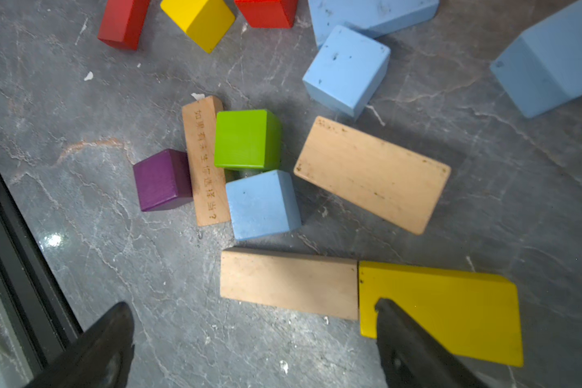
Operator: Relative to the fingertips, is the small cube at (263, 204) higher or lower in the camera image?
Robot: Higher
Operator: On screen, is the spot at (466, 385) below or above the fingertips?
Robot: Below
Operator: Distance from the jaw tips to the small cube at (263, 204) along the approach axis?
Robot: Roughly 0.051 metres
